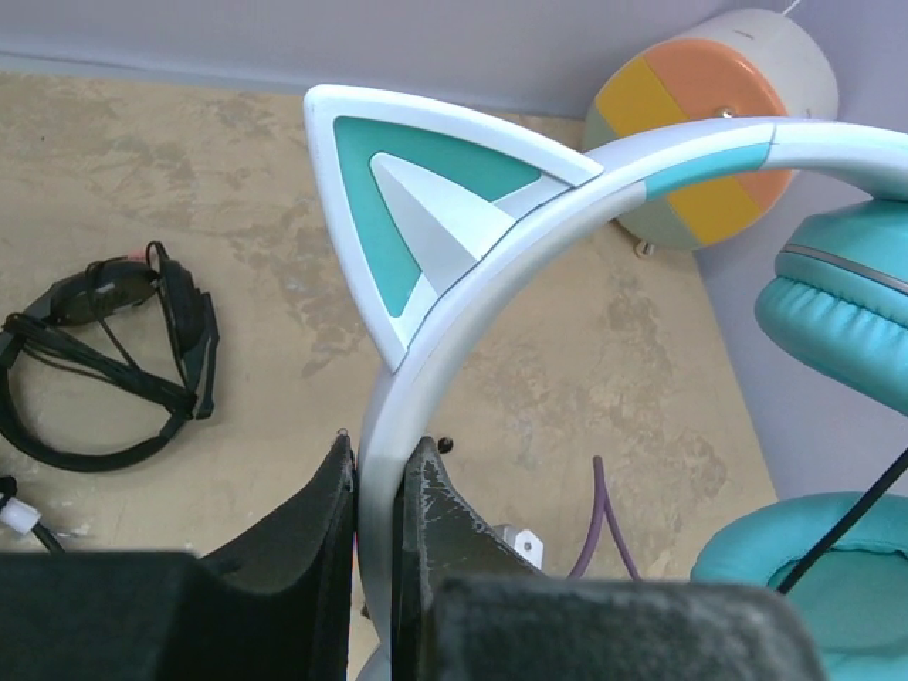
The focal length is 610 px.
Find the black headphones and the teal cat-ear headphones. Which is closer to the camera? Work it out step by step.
Black headphones: pixel (118, 283), depth ≈ 49.9 cm
Teal cat-ear headphones: pixel (460, 199), depth ≈ 10.7 cm
Comparison: 10.7 < 49.9
Closer: teal cat-ear headphones
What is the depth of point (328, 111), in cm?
10.1
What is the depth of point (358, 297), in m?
0.11
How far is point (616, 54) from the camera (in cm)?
77.7
